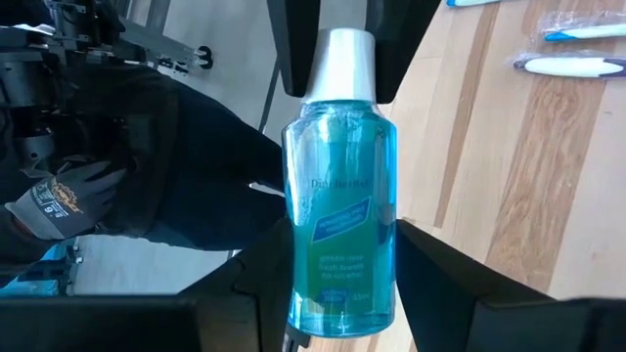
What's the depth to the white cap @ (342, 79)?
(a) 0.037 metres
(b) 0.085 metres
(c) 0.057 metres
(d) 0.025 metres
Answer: b
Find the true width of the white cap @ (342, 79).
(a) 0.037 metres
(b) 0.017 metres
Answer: b
